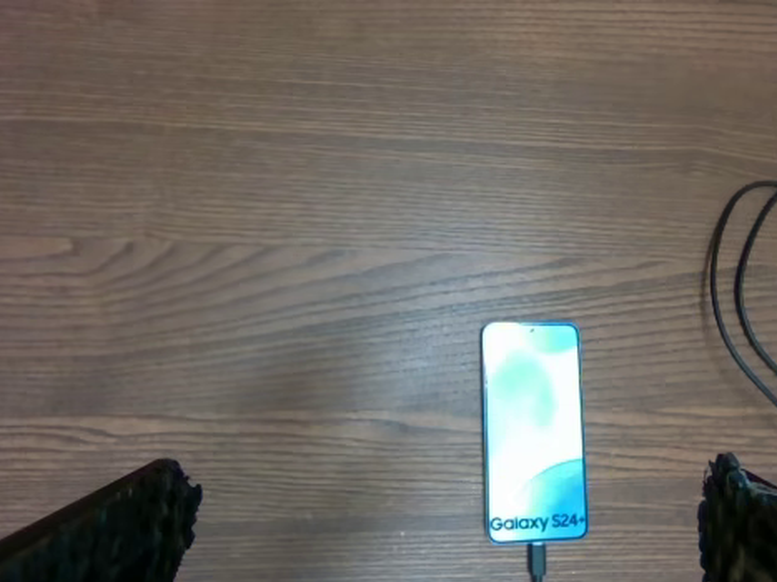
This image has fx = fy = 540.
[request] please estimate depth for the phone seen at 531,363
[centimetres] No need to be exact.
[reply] 41 centimetres
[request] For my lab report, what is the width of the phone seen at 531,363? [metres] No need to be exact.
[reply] 0.07 metres
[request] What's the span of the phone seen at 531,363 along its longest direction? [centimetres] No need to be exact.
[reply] 16 centimetres
